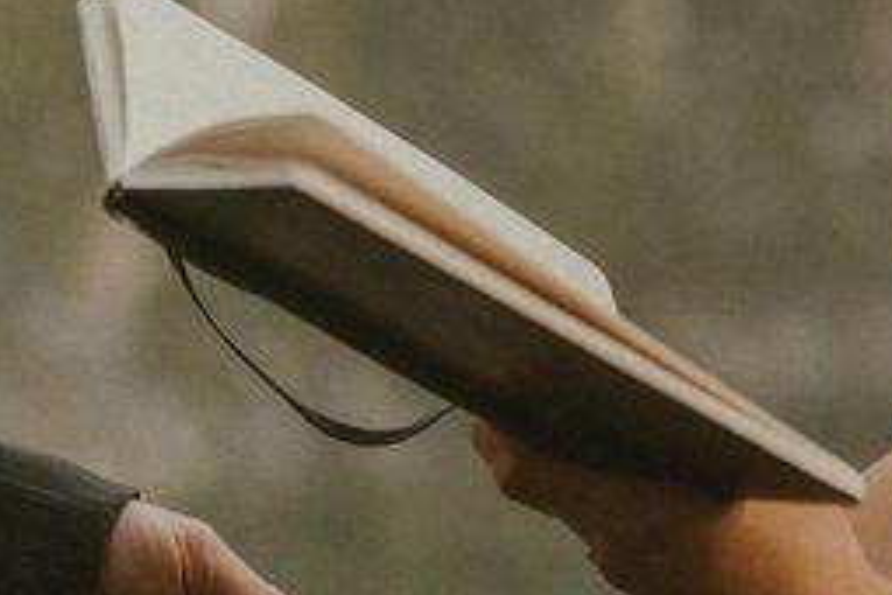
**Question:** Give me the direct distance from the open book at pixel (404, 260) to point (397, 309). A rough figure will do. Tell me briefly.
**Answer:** Roughly 3 cm in a straight line.

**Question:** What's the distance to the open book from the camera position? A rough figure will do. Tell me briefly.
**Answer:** It's 104 cm away.

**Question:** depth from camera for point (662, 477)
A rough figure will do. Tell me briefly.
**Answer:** 112 cm or so.

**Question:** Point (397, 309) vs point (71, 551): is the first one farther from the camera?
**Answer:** Nope.

